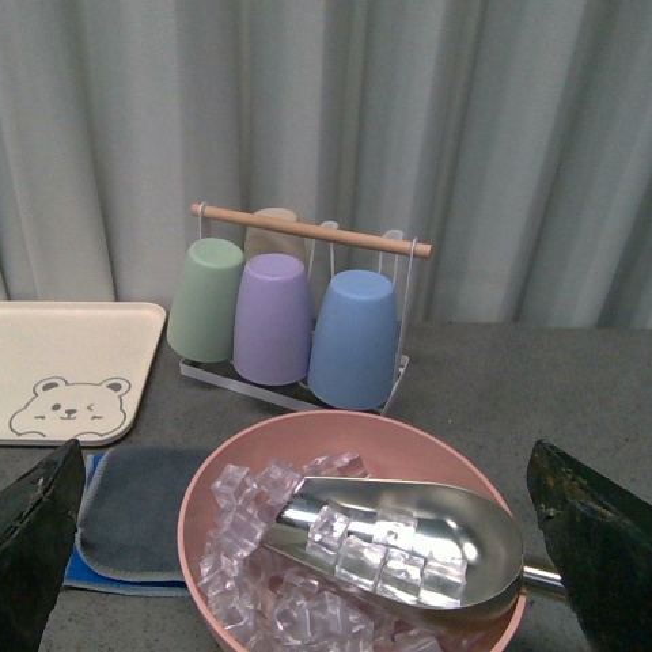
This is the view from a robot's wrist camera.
Q1. Side offset from my fingertips to the metal scoop @ (457, 516)?
A1. About 11.2 centimetres to the right, I think.

Q2. Give the lateral move that would center the gripper on the pink bowl @ (400, 451).
A2. Maybe 10.0 centimetres to the right.

Q3. Guess how far the pink bowl @ (400, 451) is from the lens.
A3. Depth: 39.3 centimetres.

Q4. Tell me whether the hand should shift up or down, as the wrist camera sees it, to point at the metal scoop @ (457, 516).
A4. It has to go down to point at the metal scoop @ (457, 516).

Q5. find the forward offset of the metal scoop @ (457, 516) from the fingertips along the gripper's axis
A5. Approx. 14.3 centimetres.

